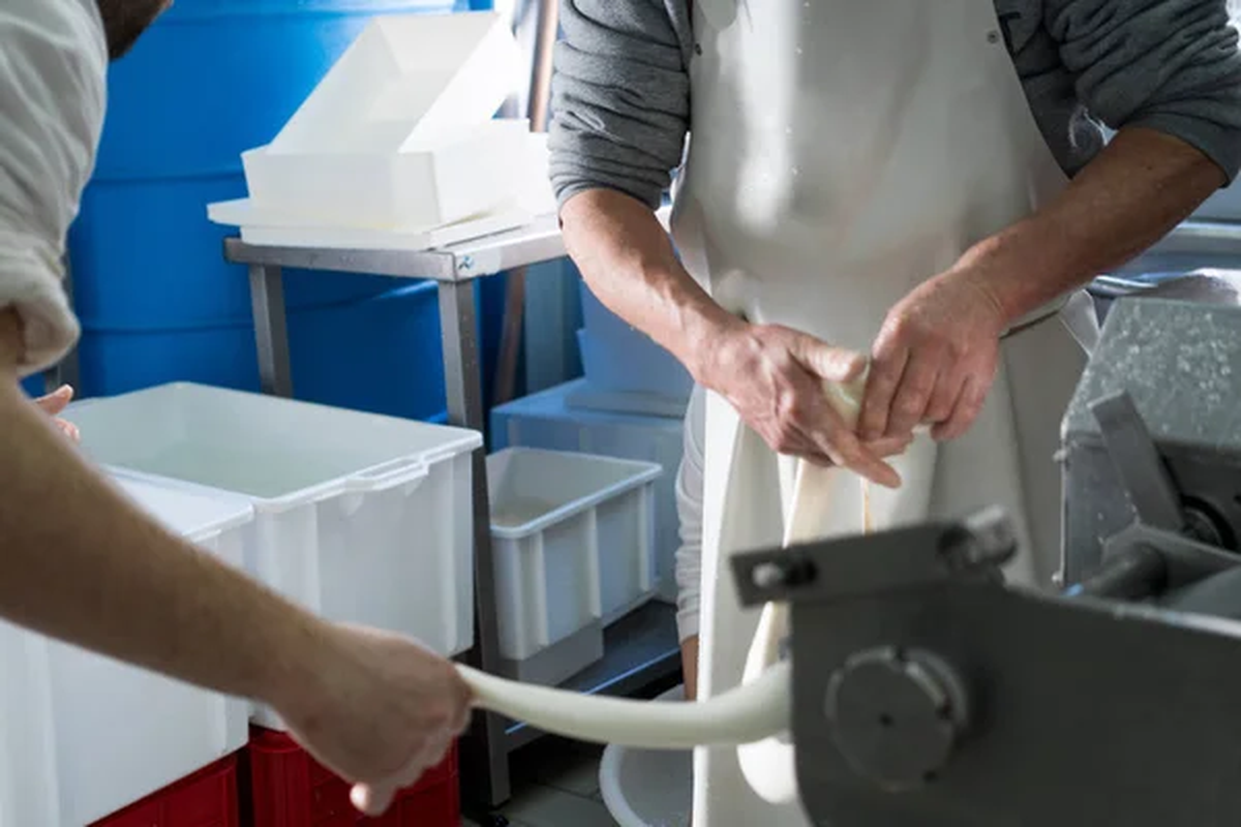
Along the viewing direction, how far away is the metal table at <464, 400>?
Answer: Roughly 3.9m.
